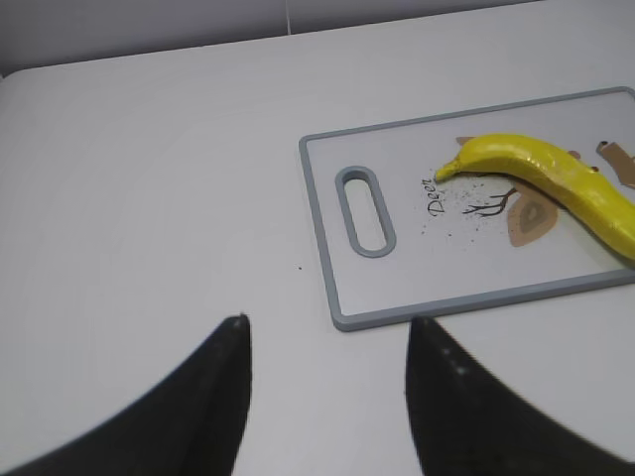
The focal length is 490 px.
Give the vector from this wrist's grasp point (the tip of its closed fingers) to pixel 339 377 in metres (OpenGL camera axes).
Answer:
(0.012, -0.079, -0.233)

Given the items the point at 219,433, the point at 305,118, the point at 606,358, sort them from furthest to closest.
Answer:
the point at 305,118, the point at 606,358, the point at 219,433

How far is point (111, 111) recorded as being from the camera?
1.921 feet

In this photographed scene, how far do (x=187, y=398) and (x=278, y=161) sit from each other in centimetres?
43.6

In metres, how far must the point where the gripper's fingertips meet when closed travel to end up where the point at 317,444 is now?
0.235

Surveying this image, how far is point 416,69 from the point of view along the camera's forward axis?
0.590m

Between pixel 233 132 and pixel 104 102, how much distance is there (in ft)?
0.597

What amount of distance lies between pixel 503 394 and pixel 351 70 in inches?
22.04

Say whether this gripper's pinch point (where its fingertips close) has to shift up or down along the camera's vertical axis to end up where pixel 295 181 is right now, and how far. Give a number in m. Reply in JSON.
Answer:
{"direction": "up", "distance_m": 0.074}

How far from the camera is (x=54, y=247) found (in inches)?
17.90

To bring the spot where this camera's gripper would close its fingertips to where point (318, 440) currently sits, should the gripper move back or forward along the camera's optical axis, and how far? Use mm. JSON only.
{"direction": "forward", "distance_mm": 207}

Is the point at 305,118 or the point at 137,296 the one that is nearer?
the point at 137,296

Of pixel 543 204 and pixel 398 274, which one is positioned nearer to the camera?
pixel 398 274

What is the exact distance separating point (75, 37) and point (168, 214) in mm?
358

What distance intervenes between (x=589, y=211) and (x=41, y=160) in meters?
0.547

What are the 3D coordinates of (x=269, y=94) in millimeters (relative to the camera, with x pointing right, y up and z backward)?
(-60, 155, -583)

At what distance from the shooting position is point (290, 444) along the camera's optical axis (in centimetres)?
32.7

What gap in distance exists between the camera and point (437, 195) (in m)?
0.452

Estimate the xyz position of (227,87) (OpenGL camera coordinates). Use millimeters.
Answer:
(-113, 167, -599)

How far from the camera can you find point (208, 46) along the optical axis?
2.193ft

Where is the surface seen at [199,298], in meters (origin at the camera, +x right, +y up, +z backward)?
(-0.099, -0.062, -0.405)

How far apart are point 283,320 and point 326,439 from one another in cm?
9.6

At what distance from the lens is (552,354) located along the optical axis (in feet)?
1.157

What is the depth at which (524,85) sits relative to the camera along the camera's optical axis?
0.553 metres

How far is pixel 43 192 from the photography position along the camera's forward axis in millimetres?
504

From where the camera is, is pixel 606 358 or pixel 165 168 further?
pixel 165 168

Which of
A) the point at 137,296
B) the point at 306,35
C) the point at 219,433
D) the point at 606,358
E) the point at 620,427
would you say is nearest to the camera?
the point at 219,433
